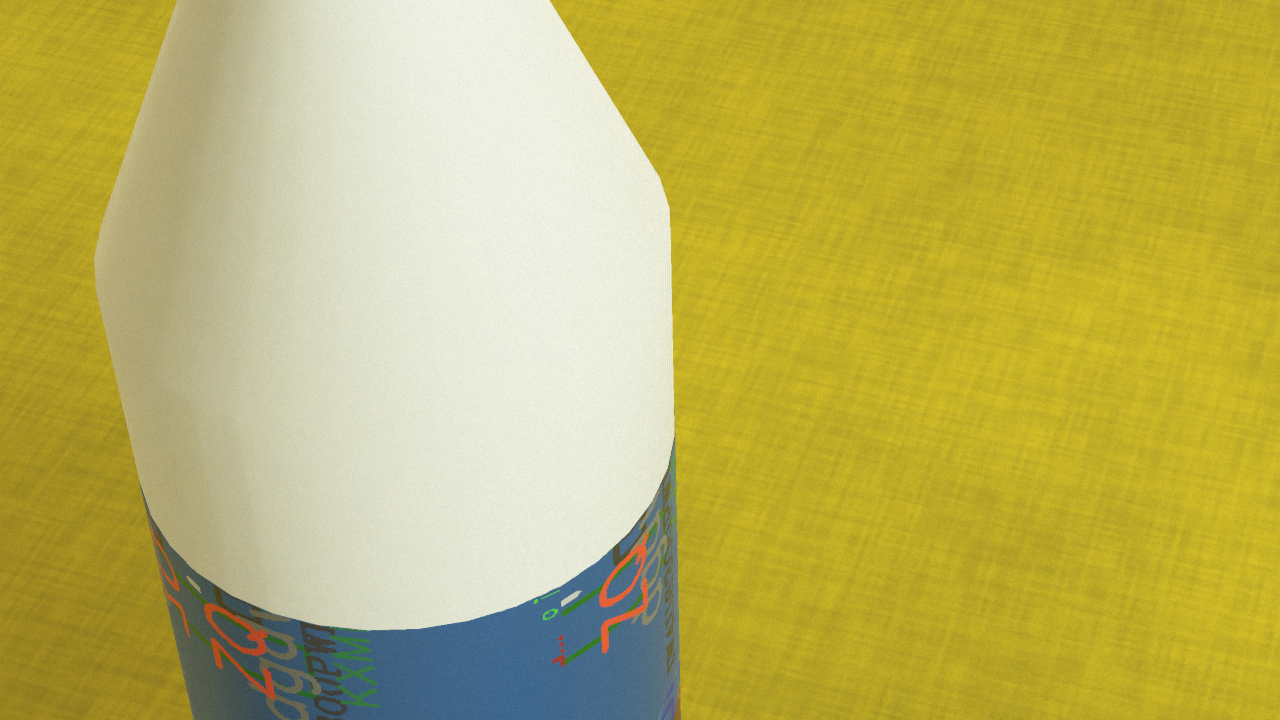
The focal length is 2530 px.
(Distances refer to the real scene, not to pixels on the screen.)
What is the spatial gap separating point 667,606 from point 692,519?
181 mm

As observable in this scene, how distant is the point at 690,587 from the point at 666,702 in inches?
6.04

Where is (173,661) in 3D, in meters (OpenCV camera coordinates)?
(-0.097, 0.062, 0.524)

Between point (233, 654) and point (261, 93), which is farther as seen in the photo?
point (233, 654)

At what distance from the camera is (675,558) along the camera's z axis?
0.371 m

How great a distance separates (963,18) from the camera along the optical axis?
26.83 inches

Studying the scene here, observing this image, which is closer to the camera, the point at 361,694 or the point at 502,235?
the point at 502,235

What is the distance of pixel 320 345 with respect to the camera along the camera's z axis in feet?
0.994

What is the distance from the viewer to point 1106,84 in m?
0.659

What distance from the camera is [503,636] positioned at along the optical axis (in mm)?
337

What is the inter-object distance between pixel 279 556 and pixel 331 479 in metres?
0.018

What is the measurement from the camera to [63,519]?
554 mm

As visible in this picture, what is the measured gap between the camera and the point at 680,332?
593mm

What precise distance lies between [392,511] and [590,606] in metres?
0.040

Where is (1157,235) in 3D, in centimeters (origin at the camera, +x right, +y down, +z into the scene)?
(12.6, -3.0, 61.5)

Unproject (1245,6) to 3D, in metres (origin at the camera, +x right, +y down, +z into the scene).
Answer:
(0.163, -0.095, 0.682)

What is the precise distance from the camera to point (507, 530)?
32.4 cm

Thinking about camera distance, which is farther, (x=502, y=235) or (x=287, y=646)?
(x=287, y=646)

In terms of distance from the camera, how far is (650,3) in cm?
69.0

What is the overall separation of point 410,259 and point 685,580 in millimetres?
247

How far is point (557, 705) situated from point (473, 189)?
8.6cm
